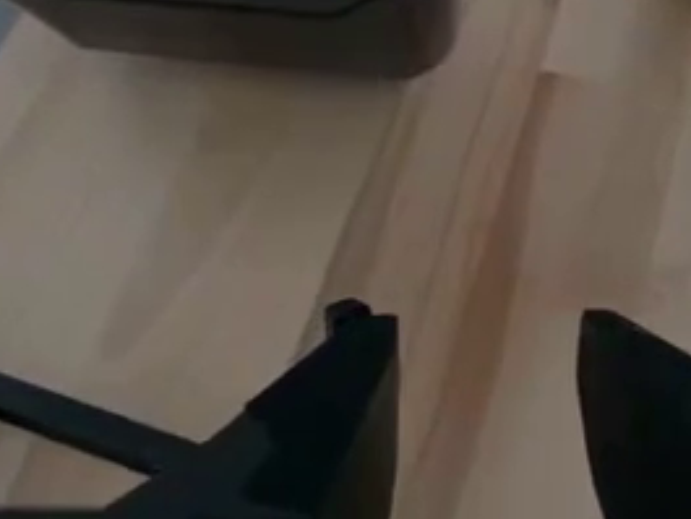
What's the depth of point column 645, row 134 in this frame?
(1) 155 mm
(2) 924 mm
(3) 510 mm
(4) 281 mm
3
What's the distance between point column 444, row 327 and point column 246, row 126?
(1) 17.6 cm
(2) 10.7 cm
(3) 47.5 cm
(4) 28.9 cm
1
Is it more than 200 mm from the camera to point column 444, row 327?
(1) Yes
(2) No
1
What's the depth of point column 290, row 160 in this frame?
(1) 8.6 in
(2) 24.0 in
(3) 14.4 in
3
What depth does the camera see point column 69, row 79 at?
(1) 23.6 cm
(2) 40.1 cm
2
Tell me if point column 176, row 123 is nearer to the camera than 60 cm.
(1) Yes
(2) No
1
